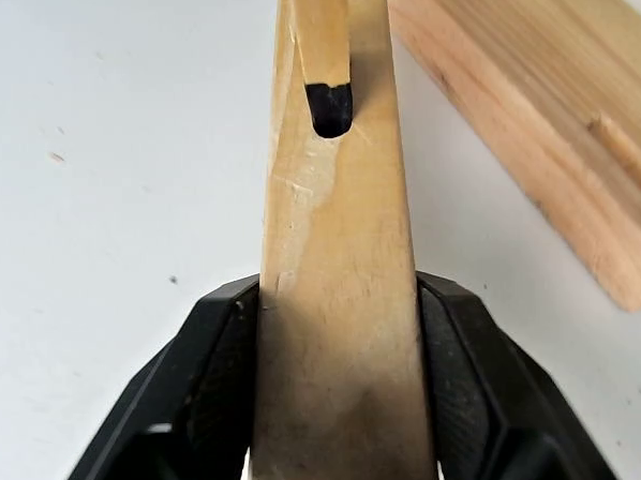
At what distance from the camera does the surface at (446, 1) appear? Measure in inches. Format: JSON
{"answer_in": 6.8}
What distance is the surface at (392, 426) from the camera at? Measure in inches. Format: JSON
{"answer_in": 2.6}
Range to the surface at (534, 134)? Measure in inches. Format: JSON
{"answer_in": 5.7}
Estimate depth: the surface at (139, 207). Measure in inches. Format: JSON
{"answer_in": 5.0}
